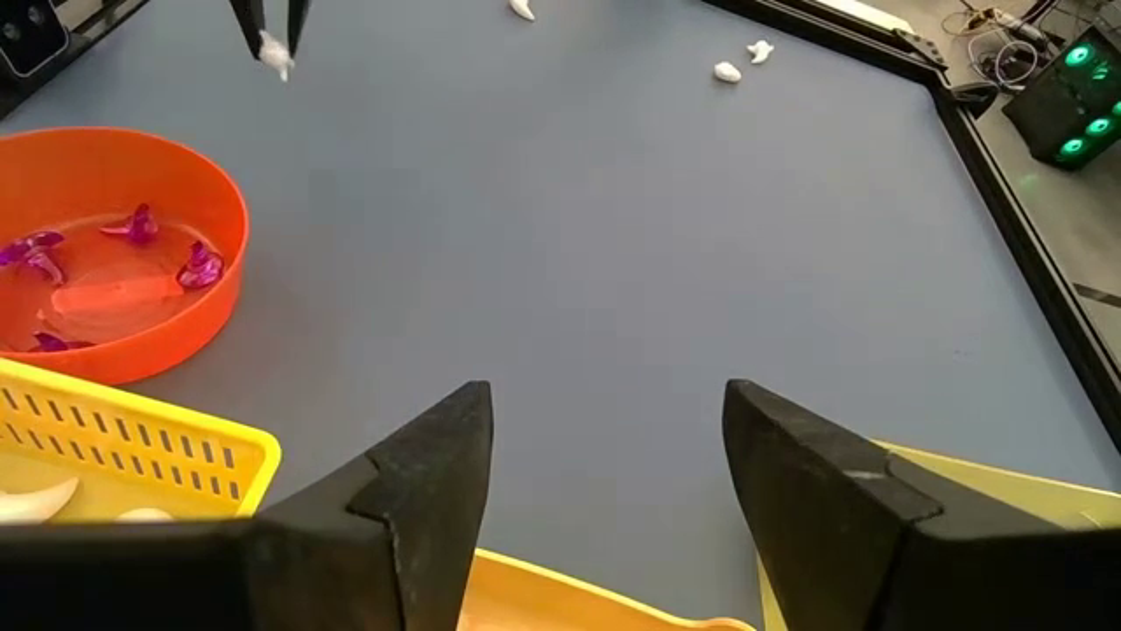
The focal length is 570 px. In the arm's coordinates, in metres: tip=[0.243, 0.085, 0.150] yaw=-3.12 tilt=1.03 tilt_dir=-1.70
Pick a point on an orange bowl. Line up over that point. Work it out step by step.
Orange bowl: at (83, 174)
Going straight down, the gripper lands at: (502, 568)
Offset right in the picture ~ -0.205 m
Offset up in the picture ~ 0.153 m
Picture right, in the arm's axes = (cos(yaw), sin(yaw)) = (cos(-3.12), sin(-3.12)) = (-1.000, -0.022)
Picture up, in the arm's axes = (-sin(yaw), cos(yaw)) = (0.022, -1.000)
Move = offset right * picture right + offset up * picture up = -0.205 * (-1.000, -0.022) + 0.153 * (0.022, -1.000) = (0.208, -0.148) m
Target = tip + move = (0.243, 0.085) + (0.208, -0.148) = (0.451, -0.063) m
Length of the move = sqrt(0.208**2 + (-0.148)**2) = 0.255 m
Lined up before moving (within 0.02 m)? 0.255 >= 0.02, so no
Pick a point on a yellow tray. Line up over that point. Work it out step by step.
Yellow tray: at (158, 456)
Going straight down, the gripper lands at: (502, 568)
Offset right in the picture ~ -0.126 m
Offset up in the picture ~ 0.030 m
Picture right, in the arm's axes = (cos(yaw), sin(yaw)) = (cos(-3.12), sin(-3.12)) = (-1.000, -0.022)
Picture up, in the arm's axes = (-sin(yaw), cos(yaw)) = (0.022, -1.000)
Move = offset right * picture right + offset up * picture up = -0.126 * (-1.000, -0.022) + 0.030 * (0.022, -1.000) = (0.127, -0.027) m
Target = tip + move = (0.243, 0.085) + (0.127, -0.027) = (0.370, 0.058) m
Length of the move = sqrt(0.127**2 + (-0.027)**2) = 0.130 m
Lined up before moving (within 0.02 m)? 0.130 >= 0.02, so no
